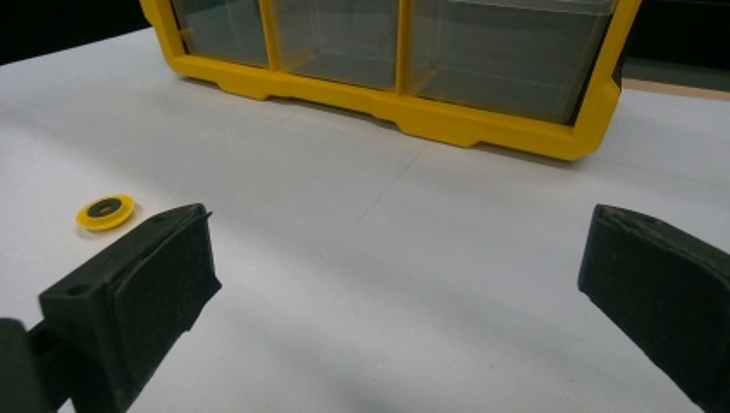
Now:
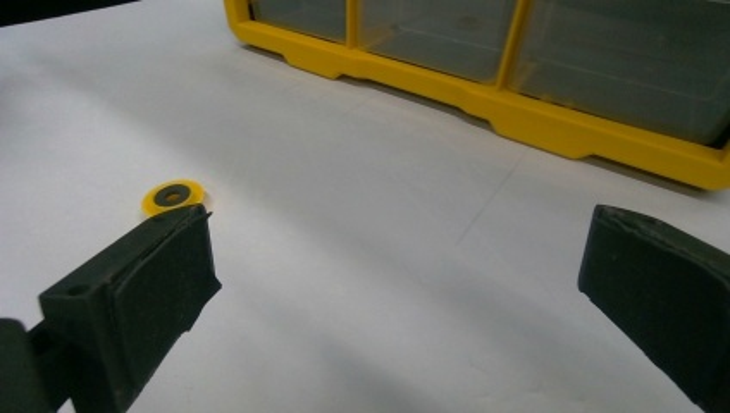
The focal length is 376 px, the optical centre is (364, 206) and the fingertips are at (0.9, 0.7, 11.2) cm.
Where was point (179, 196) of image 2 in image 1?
[111, 207]
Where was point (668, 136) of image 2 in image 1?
[536, 120]
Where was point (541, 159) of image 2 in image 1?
[439, 150]
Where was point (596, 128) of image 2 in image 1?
[479, 118]
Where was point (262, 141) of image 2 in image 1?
[193, 158]
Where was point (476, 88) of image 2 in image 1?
[380, 95]
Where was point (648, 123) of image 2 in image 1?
[519, 110]
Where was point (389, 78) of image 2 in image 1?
[309, 94]
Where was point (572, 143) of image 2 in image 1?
[464, 134]
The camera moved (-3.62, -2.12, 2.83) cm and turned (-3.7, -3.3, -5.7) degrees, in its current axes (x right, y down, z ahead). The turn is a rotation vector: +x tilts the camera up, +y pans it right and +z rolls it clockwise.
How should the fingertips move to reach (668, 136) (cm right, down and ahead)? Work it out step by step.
Same point in image 1: (536, 120)
Lens distortion: small
With the camera's turn undone = (536, 120) rotated by (3.7, 3.3, 5.7) degrees = (575, 111)
Parallax in x = 575 - 668 = -93 px
Pixels from centre = 575 - 364 = 211 px
Depth = (focal length * move right - pixels from centre * move ahead) / parallax = (376 * (-3.62) - 211 * 2.83) / (-93) = (-1361.12 - 597.13) / (-93) = -1958.25 / (-93) = 21.1 cm
Right of the camera: about 17.3 cm
Down from the camera: about -3.9 cm
Offset = (right, down, depth) - fingertips = (17.3, -3.9, 21.1) - (0.9, 0.7, 11.2) = (16.4, -4.6, 9.9) cm
If I closed now, would that point be between the fingertips? no
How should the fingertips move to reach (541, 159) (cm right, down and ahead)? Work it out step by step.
Same point in image 1: (439, 150)
Lens distortion: small
With the camera's turn undone = (439, 150) rotated by (3.7, 3.3, 5.7) degrees = (469, 133)
Parallax in x = 469 - 541 = -72 px
Pixels from centre = 469 - 364 = 105 px
Depth = (focal length * move right - pixels from centre * move ahead) / parallax = (376 * (-3.62) - 105 * 2.83) / (-72) = (-1361.12 - 297.15) / (-72) = -1658.27 / (-72) = 23.0 cm
Right of the camera = (x - centre x) * depth / focal length = (541 - 364) * 23.0 / 376 = 10.8 cm
Down from the camera = (y - centre y) * depth / focal length = (159 - 206) * 23.0 / 376 = -2.9 cm
Offset = (right, down, depth) - fingertips = (10.8, -2.9, 23.0) - (0.9, 0.7, 11.2) = (9.9, -3.6, 11.8) cm
If I closed now, would that point be between the fingertips? no
